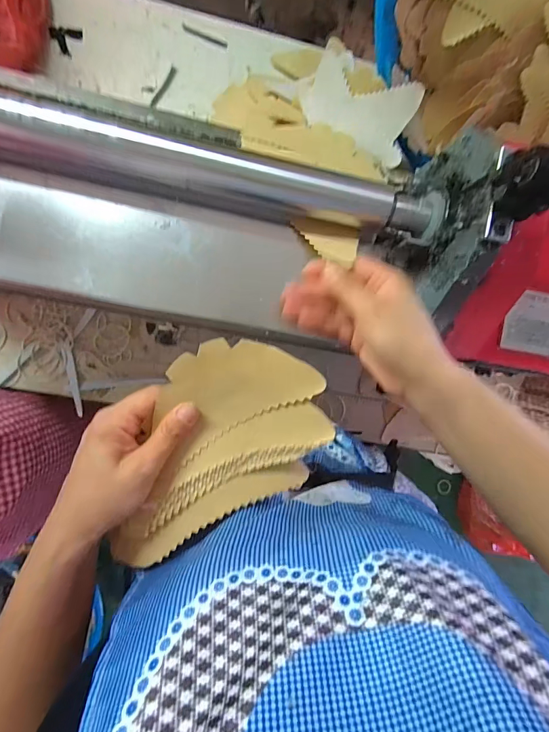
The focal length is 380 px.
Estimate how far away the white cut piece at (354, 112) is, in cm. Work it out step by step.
Edge pixels: (302, 81), (402, 132)
Real span ≈ 13.4 cm
Span in pixels = √((402 - 302)² + (132 - 81)²) = 112 px
Depth = focal length × real span / span in pixels = 380 × 13.4 / 112 = 45.5 cm
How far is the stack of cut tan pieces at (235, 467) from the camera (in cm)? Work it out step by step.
Edge pixels: (222, 338), (145, 568)
Real span ≈ 19.4 cm
Span in pixels = √((222 - 145)² + (568 - 338)²) = 243 px
Depth = focal length × real span / span in pixels = 380 × 19.4 / 243 = 30.3 cm
